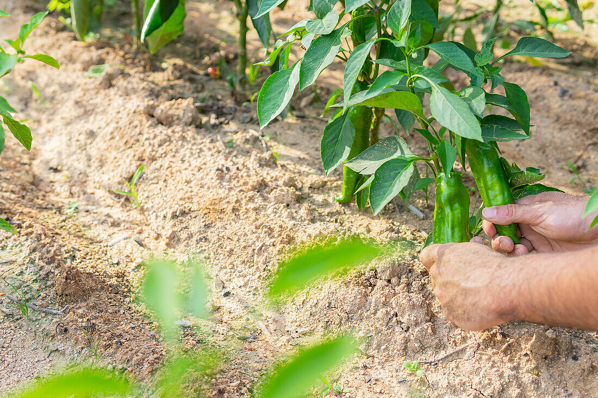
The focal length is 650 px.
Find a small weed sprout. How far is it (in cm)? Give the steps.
Position in the image: (132, 189)
Edge pixels: (132, 207), (139, 165)
Span in the image = √((139 − 132)² + (207 − 165)²) = 43 px
Actual span ≈ 6.5 cm
Depth = focal length × actual span ÷ span in the image = 650 × 6.5 ÷ 43 = 98.3 cm
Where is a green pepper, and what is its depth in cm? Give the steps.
Position in the image: (490, 180)
Edge pixels: (476, 141), (514, 242)
Span in the image = √((514 − 476)² + (242 − 141)²) = 108 px
Actual span ≈ 12.5 cm
Depth = focal length × actual span ÷ span in the image = 650 × 12.5 ÷ 108 = 75.2 cm
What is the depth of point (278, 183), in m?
0.986
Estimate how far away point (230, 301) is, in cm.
85.6
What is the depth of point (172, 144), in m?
1.073
